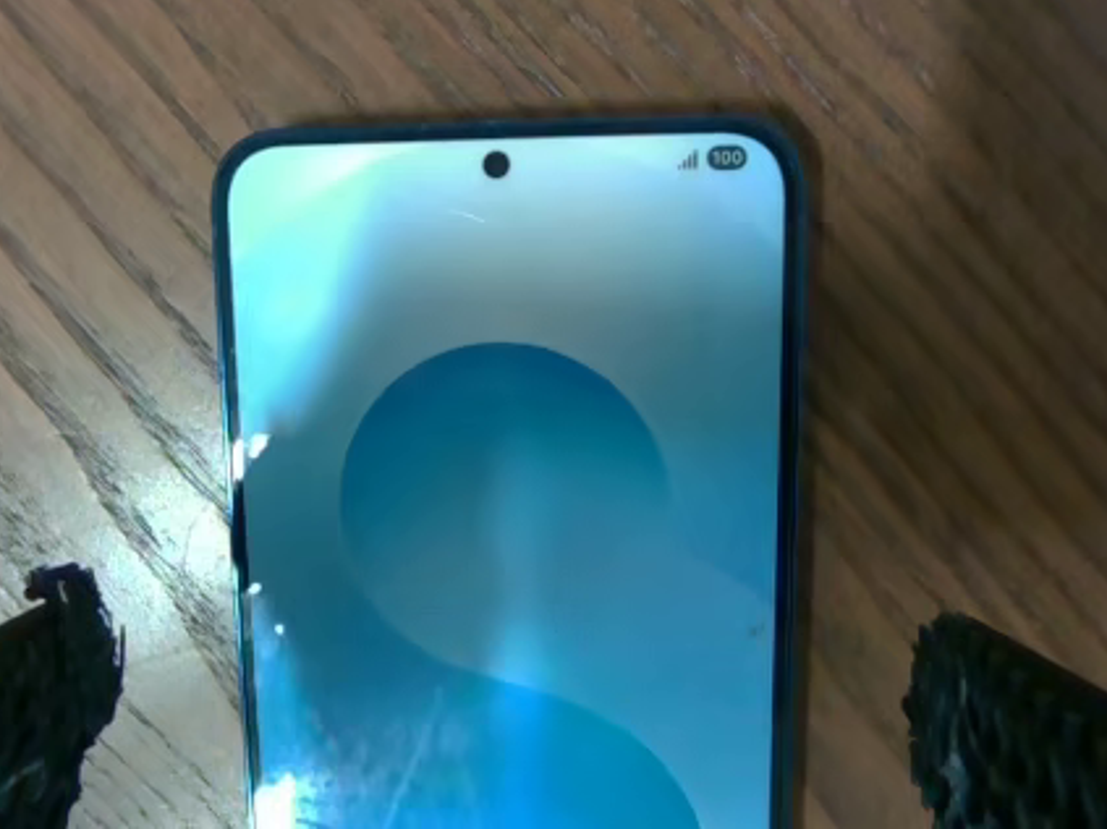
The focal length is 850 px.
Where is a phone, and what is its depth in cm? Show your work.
Pixel: (514, 283)
Edge pixels: (231, 473), (796, 473)
Span in the image = 796 - 231 = 565 px
Real span ≈ 7.6 cm
Distance = focal length · real span / span in the image = 850 · 7.6 / 565 = 11.4 cm
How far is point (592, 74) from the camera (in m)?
0.11
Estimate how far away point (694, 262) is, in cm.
10.9
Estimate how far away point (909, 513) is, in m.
0.12
